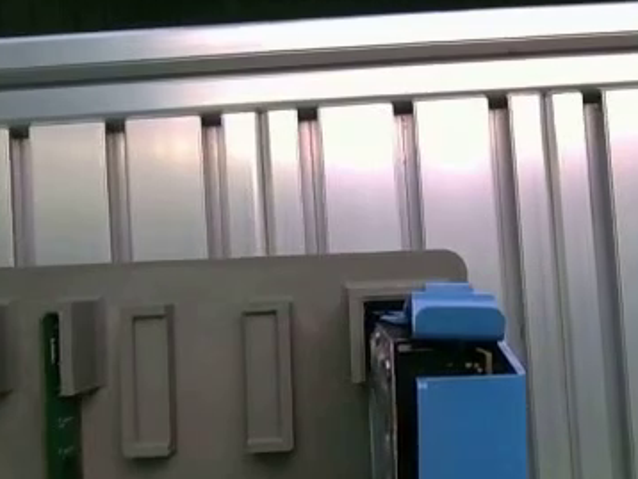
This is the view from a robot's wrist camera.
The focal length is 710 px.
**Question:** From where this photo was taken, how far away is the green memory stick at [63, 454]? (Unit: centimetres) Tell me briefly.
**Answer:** Roughly 26.7 centimetres.

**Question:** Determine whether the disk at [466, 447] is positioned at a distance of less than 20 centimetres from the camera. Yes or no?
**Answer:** yes

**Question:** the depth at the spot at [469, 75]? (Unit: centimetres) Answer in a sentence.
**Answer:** The camera is 29.1 centimetres from the spot at [469, 75].

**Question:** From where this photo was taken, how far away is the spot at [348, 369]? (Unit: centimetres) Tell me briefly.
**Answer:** Roughly 27.8 centimetres from the viewpoint.

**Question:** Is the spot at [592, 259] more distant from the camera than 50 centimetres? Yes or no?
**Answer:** no

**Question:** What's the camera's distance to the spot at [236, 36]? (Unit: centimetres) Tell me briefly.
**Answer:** About 29.7 centimetres from the camera.

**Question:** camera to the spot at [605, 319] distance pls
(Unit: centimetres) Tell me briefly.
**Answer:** About 28.2 centimetres from the camera.

